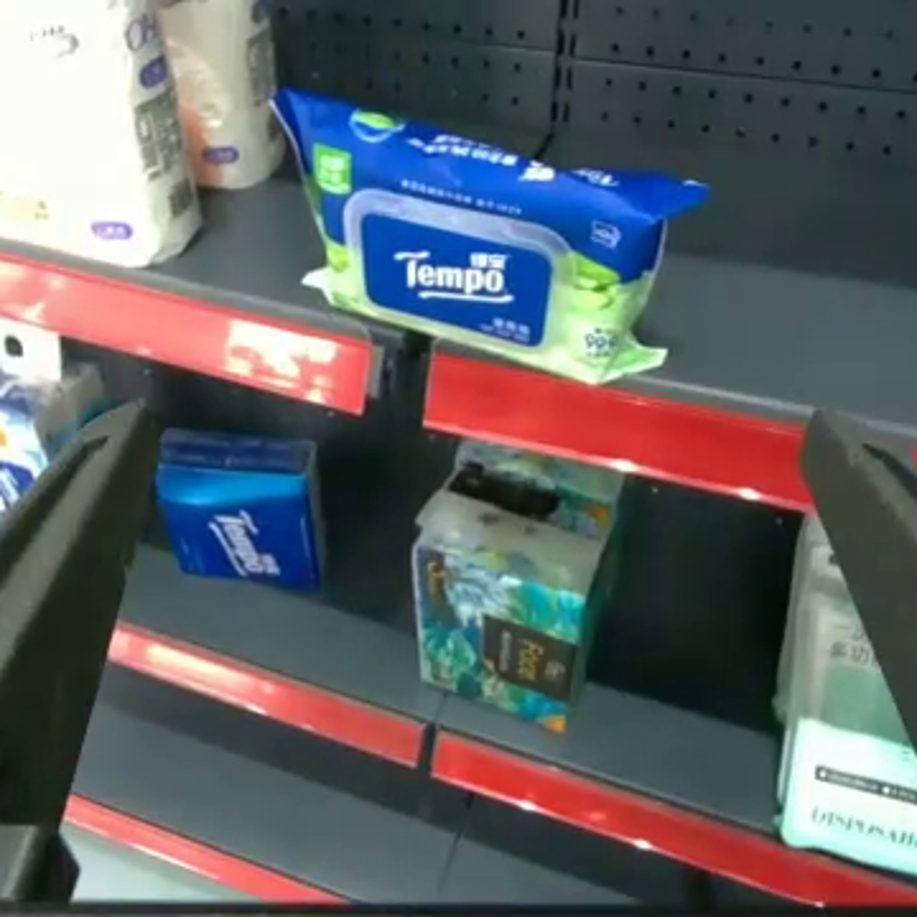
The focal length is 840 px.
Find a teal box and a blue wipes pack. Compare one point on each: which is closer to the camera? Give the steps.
Teal box: at (505, 599), depth ≈ 62.2 cm
Blue wipes pack: at (485, 243), depth ≈ 38.4 cm
Compare the depths: 38.4 < 62.2
Closer to the camera: blue wipes pack
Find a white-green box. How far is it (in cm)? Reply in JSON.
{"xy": [872, 739], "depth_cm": 63.3}
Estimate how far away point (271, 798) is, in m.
1.070
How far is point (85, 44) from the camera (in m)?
0.429
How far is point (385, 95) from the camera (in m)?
0.676
